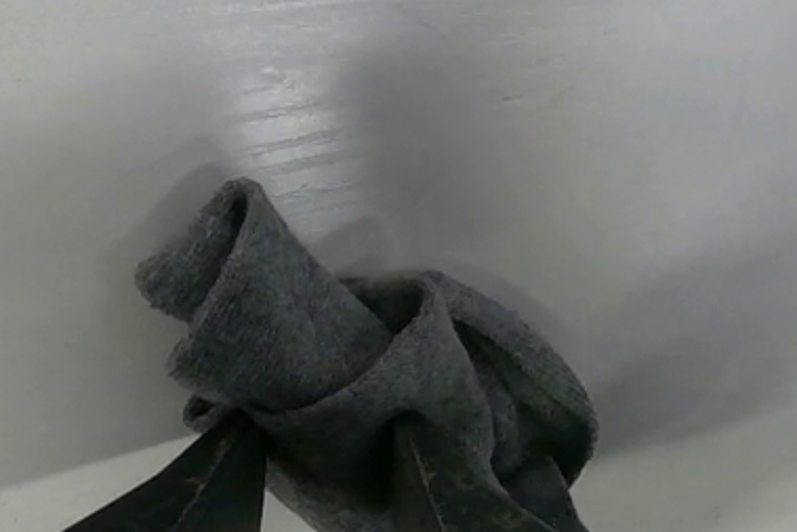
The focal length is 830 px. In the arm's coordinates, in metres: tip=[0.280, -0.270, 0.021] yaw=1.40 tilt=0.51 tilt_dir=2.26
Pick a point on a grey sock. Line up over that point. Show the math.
Grey sock: at (320, 356)
Spot straight below the gripper: (324, 425)
Offset right in the image ≈ -0.002 m
Offset up in the image ≈ 0.019 m
Image right, in the arm's axes = (cos(yaw), sin(yaw)) = (cos(1.40), sin(1.40)) = (0.170, 0.985)
Image up, in the arm's axes = (-sin(yaw), cos(yaw)) = (-0.985, 0.170)
Move = offset right × image right + offset up × image up = -0.002 × (0.170, 0.985) + 0.019 × (-0.985, 0.170) = (-0.019, 0.001) m
Target = tip + move = (0.280, -0.270) + (-0.019, 0.001) = (0.261, -0.269) m
Distance to move = √((-0.019)² + 0.001²) = 0.019 m
Lined up before the move (within 0.02 m)? 0.019 < 0.02, so yes
